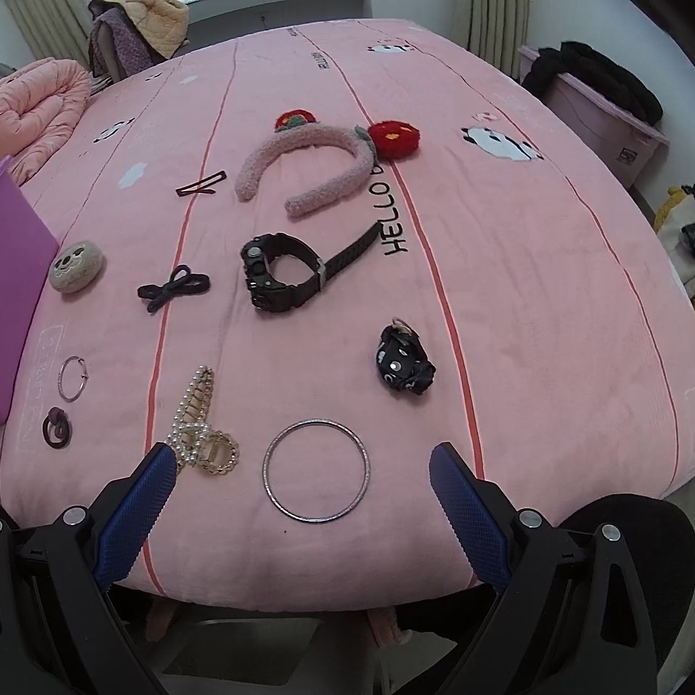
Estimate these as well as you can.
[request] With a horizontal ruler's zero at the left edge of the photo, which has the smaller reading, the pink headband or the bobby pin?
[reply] the bobby pin
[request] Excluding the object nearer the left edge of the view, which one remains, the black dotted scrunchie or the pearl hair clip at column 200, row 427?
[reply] the black dotted scrunchie
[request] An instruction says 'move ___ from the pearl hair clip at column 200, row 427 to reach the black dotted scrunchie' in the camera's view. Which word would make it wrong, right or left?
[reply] left
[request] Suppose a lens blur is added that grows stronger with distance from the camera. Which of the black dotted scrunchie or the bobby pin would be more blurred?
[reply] the bobby pin
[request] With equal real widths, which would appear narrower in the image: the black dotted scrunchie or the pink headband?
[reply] the pink headband
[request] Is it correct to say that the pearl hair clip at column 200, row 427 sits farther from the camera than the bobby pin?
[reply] no
